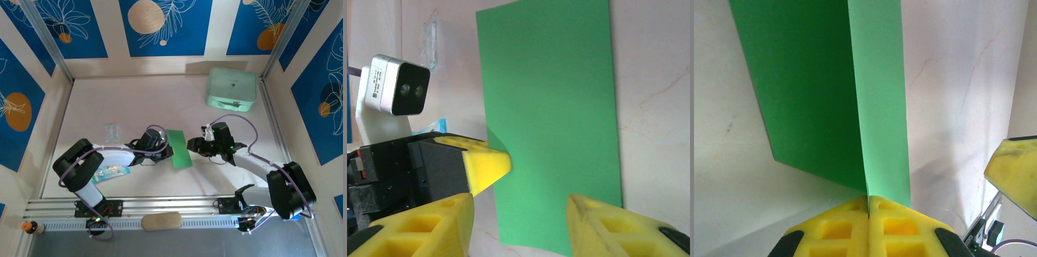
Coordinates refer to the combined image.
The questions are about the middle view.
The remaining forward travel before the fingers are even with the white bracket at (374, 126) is 0.080 m.
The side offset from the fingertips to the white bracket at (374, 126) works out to 0.117 m left.
